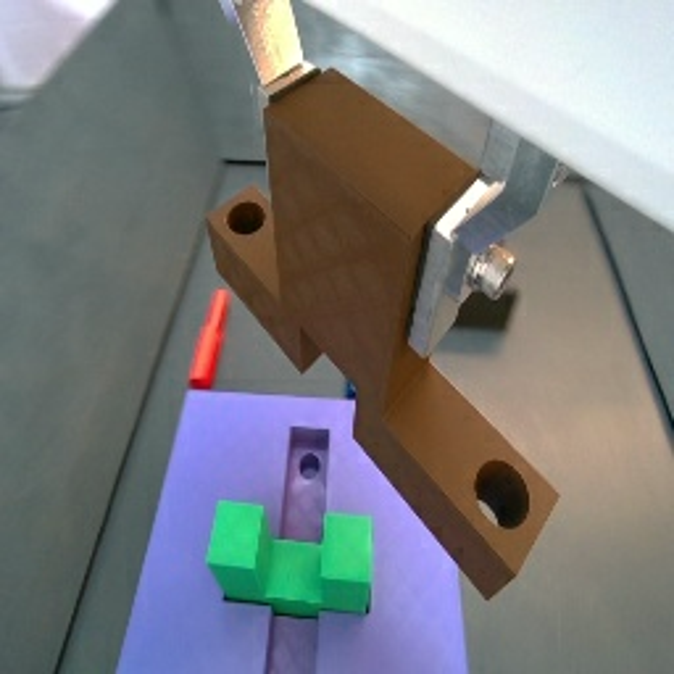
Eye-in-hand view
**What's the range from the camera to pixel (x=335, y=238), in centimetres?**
13.9

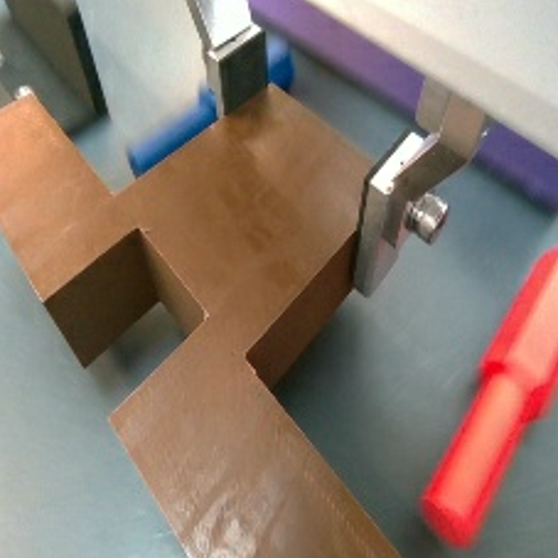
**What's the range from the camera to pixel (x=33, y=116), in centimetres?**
14.8

